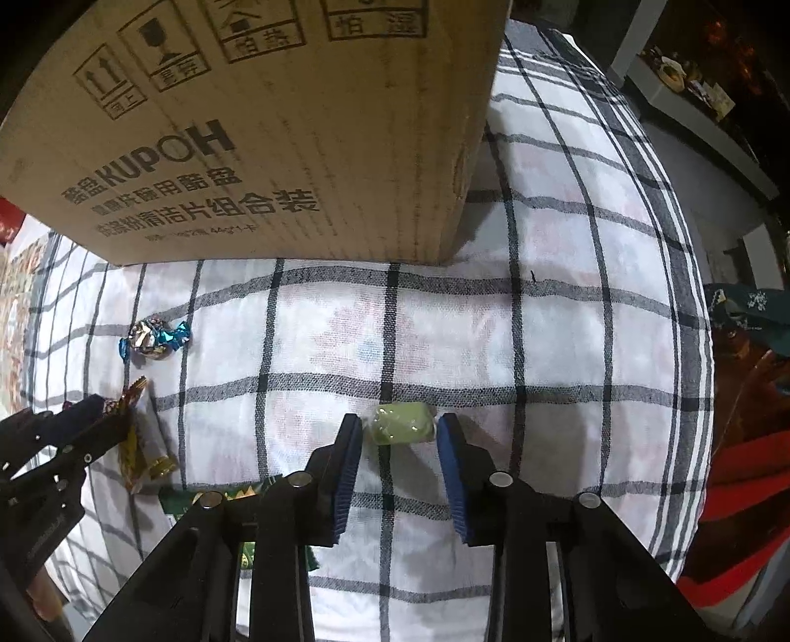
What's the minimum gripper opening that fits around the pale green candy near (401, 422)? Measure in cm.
1.8 centimeters
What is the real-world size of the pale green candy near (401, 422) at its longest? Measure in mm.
26 millimeters
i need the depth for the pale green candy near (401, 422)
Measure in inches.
4.9 inches
